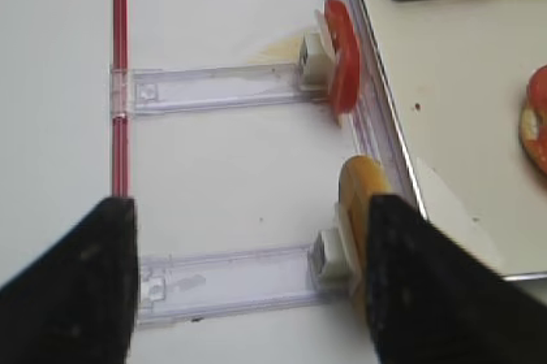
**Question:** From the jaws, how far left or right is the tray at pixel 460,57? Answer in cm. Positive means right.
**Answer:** 16.0

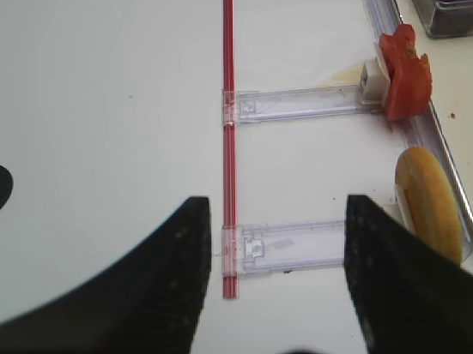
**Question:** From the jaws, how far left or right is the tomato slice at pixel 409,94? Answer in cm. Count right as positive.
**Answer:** 11.2

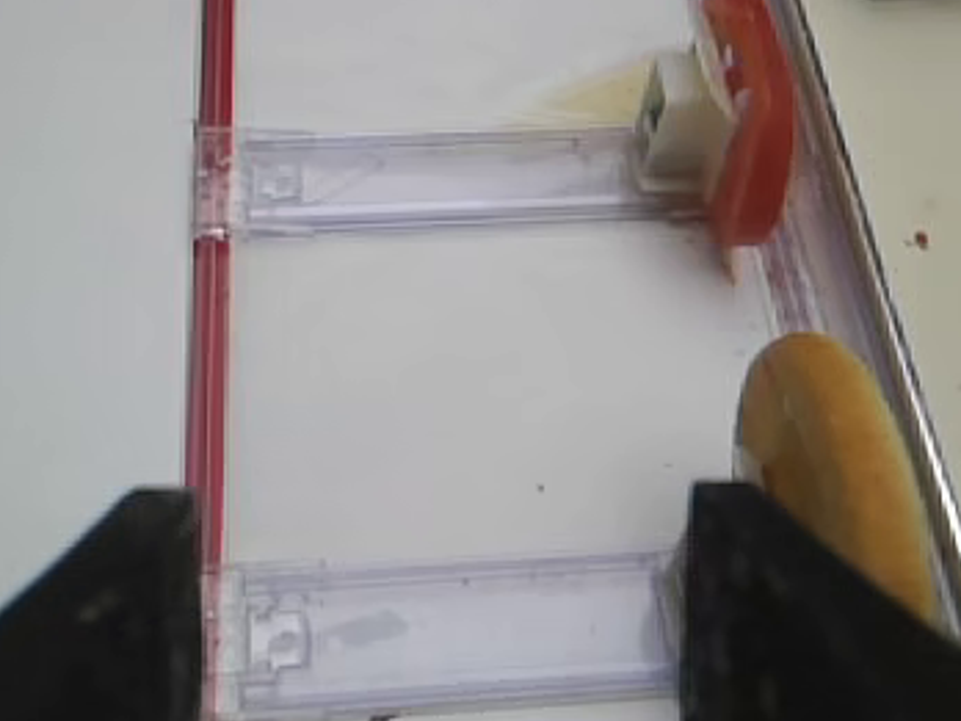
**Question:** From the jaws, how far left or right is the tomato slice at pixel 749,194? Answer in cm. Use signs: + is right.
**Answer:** 8.5

